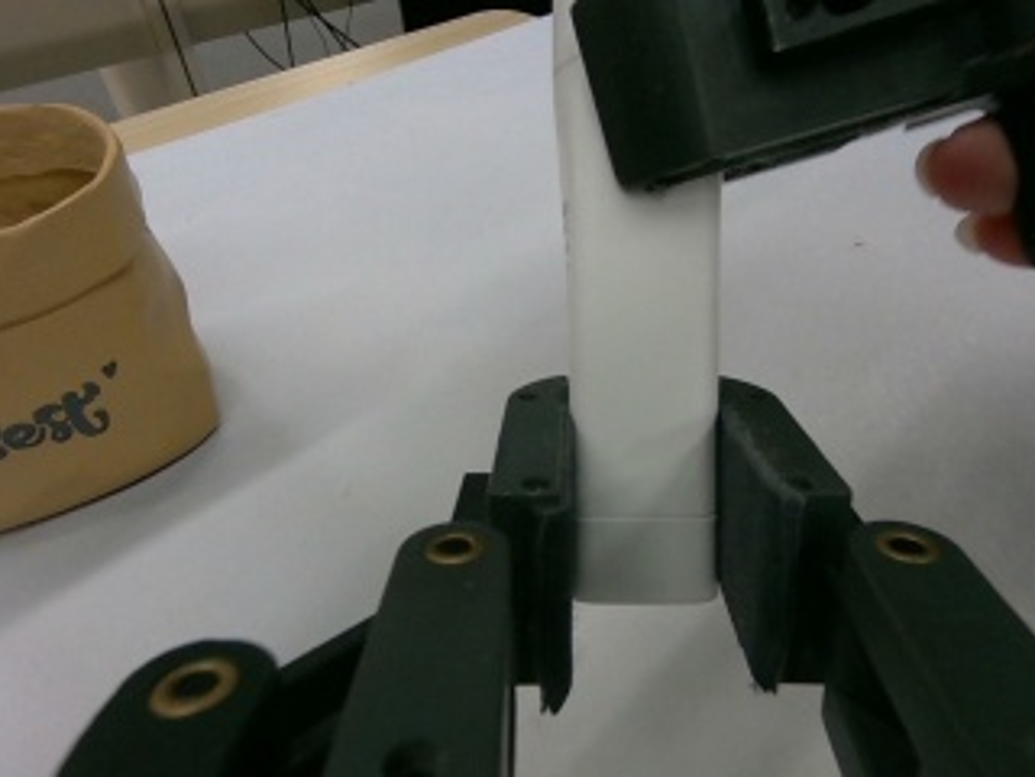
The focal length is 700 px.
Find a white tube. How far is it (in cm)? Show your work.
Position in the image: (638, 234)
Edge pixels: (571, 303), (717, 297)
Apparent size = √((717 − 571)² + (303 − 297)²) = 146 px
Real size ≈ 1.7 cm
Depth = focal length × real size / apparent size = 700 × 1.7 / 146 = 8.2 cm
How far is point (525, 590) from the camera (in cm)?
7.1
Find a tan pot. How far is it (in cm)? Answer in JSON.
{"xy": [53, 380], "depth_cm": 15.2}
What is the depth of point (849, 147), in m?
0.335
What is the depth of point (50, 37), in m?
1.270
